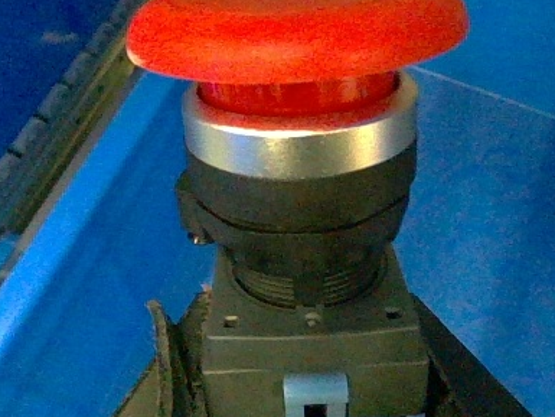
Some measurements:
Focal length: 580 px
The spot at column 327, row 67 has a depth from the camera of 6 centimetres.
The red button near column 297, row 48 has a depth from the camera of 6 centimetres.
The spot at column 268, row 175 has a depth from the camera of 7 centimetres.
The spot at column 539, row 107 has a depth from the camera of 45 centimetres.
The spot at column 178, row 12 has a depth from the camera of 7 centimetres.
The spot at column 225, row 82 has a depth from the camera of 7 centimetres.
